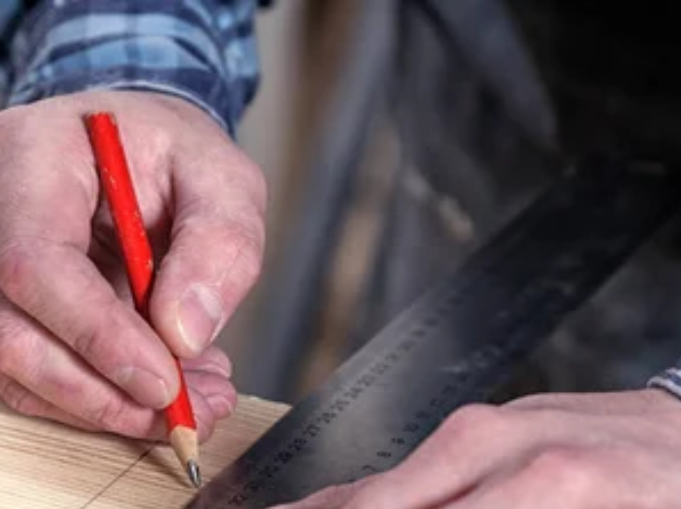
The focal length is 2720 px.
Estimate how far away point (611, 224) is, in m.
0.999
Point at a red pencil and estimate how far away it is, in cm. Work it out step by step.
Location: (138, 263)
Endpoints: (97, 112), (197, 487)
Span in pixels = √((197 - 97)² + (487 - 112)²) = 388 px
True span ≈ 11.0 cm
Depth = focal length · true span / span in pixels = 2720 · 11.0 / 388 = 77.1 cm
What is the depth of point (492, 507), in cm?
63.3
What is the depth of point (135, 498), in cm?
73.4
